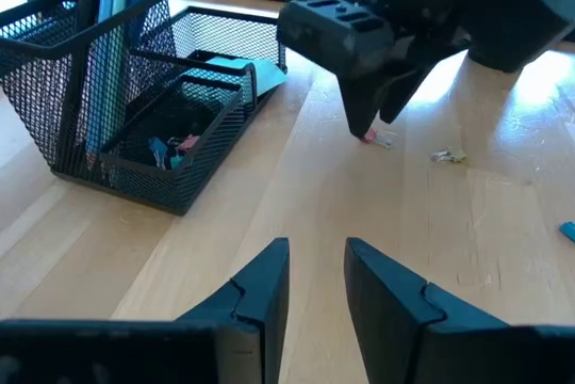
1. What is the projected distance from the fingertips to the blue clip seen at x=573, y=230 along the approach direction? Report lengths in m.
Around 0.101 m.
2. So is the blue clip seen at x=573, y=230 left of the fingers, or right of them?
Right.
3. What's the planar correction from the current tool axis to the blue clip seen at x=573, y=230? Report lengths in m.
0.174 m to the right, then 0.040 m down.
